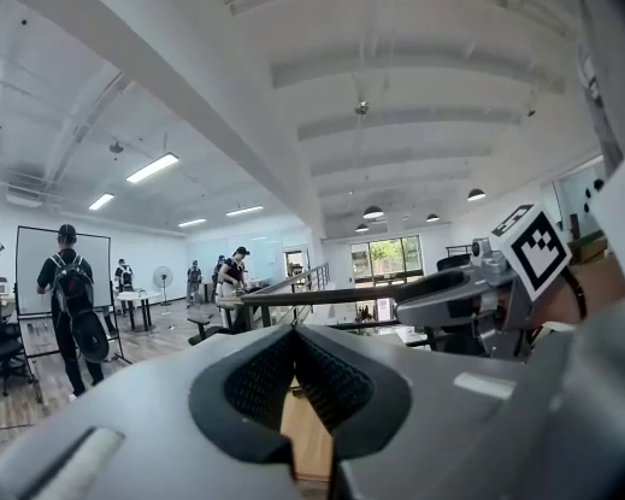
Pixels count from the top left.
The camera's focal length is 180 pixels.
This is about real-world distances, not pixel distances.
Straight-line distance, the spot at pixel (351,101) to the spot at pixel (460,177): 19.1 ft.
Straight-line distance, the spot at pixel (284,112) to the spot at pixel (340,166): 8.4 ft.
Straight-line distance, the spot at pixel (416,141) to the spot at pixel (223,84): 16.5 ft.
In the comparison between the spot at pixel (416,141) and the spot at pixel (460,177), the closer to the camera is the spot at pixel (416,141).
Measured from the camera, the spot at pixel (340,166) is 16.7 ft away.
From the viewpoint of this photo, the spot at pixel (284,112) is 9.6 ft away.
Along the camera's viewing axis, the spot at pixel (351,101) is 9.3 ft out.
